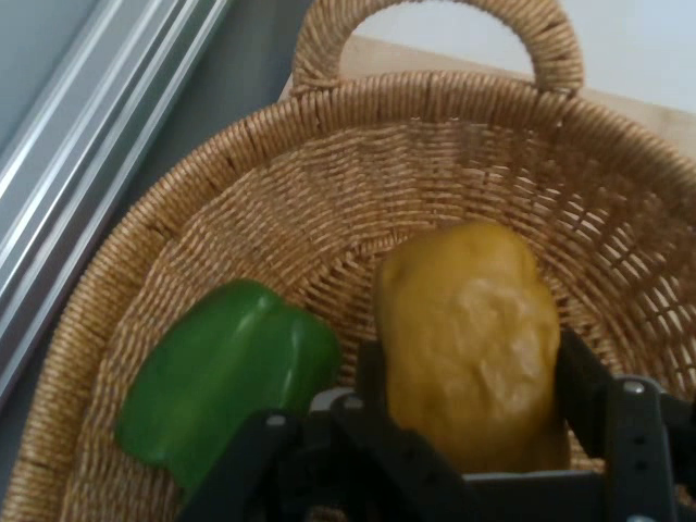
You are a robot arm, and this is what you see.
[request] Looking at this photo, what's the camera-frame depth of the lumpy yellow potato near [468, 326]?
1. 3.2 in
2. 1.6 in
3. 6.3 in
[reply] 3.
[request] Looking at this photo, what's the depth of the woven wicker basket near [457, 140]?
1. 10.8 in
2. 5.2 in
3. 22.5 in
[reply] 1.
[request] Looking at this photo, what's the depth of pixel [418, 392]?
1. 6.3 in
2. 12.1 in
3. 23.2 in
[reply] 1.
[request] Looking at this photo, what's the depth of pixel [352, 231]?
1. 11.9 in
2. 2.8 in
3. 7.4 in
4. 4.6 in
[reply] 1.
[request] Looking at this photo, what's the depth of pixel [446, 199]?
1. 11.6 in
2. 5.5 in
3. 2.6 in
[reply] 1.
